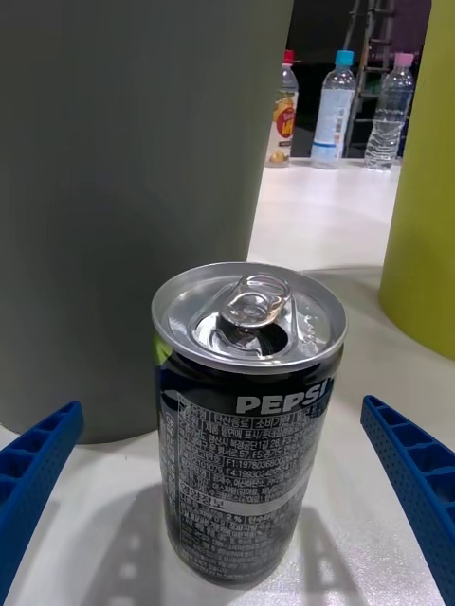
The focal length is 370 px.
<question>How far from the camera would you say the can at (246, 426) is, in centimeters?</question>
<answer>8.8 centimeters, roughly.</answer>
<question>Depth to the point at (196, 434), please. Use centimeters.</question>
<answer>Approximately 9.4 centimeters.</answer>
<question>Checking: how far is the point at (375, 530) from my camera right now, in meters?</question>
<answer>Estimated at 0.151 meters.</answer>
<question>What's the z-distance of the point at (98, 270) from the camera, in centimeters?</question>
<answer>The depth is 13.1 centimeters.</answer>
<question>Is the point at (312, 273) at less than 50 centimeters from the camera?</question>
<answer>Yes.</answer>
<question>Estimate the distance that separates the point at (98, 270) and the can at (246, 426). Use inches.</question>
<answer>It's about 3.0 inches.</answer>
